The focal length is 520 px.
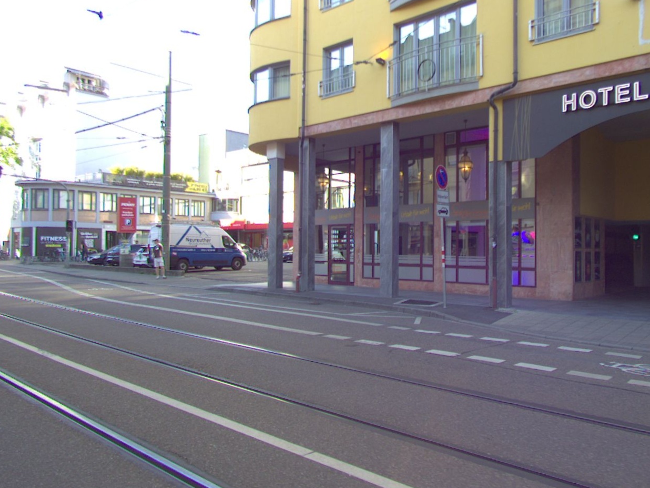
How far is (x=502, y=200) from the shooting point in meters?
12.3

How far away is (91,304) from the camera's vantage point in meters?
14.2

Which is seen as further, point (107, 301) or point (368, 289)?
point (368, 289)

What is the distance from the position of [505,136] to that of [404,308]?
4.81 metres

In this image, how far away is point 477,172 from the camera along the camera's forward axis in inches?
626

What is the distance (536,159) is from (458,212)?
290 centimetres

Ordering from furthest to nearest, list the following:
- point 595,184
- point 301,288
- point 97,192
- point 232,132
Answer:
point 232,132 → point 97,192 → point 301,288 → point 595,184

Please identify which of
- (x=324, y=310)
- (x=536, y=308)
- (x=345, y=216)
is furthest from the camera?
(x=345, y=216)

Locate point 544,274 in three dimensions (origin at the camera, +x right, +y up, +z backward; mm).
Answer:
(6179, -827, -14284)

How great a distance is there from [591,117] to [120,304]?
40.0 ft

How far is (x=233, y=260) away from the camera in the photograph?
102 feet

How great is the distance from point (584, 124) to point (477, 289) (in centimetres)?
634

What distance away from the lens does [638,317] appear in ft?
33.1

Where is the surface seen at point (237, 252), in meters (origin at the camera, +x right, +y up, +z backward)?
(-5.04, -0.48, -31.23)

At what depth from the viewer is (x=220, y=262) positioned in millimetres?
30446

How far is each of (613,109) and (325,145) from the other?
10779 mm

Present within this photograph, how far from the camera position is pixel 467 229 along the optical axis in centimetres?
1783

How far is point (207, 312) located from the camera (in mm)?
12489

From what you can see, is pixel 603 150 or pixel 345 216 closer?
pixel 603 150

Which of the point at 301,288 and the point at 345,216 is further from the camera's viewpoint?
the point at 345,216

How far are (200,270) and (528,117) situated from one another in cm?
2403

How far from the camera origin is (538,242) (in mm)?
17023

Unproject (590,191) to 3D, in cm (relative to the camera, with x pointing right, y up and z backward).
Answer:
(782, 150, -1478)
